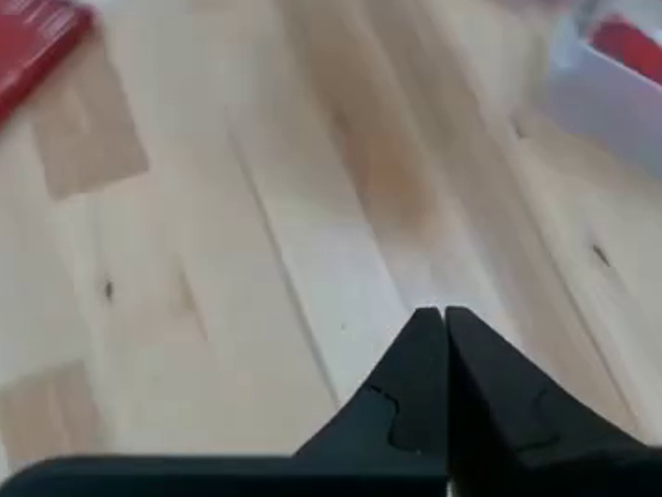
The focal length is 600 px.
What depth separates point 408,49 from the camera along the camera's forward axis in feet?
1.035

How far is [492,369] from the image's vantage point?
7.7 cm

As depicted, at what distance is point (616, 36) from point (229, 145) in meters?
0.187

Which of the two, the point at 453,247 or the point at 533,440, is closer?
the point at 533,440

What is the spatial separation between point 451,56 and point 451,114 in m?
0.035

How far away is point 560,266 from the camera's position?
0.279m

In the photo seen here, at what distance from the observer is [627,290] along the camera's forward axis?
0.904 feet

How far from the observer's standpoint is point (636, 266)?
0.280 metres

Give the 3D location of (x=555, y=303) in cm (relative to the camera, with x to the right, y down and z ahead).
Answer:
(10.5, 2.5, 27.3)

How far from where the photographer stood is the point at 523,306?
0.895 ft

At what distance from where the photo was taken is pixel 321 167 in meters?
0.293

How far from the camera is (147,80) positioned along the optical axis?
12.03 inches

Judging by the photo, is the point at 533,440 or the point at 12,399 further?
the point at 12,399

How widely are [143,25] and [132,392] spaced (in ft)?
0.608

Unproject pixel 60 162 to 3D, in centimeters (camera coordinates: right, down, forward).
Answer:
(-12.6, -4.1, 29.1)

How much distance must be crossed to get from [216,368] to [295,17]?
7.32 inches

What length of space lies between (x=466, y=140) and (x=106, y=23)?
0.195 m

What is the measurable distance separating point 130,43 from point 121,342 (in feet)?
0.501

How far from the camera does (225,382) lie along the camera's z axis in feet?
0.853

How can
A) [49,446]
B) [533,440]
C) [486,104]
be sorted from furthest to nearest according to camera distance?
[486,104] > [49,446] > [533,440]

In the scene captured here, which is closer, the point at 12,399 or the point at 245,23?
the point at 12,399

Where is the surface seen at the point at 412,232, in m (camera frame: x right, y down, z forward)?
(0.039, -0.008, 0.283)

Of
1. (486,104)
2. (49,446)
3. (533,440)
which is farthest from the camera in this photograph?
(486,104)
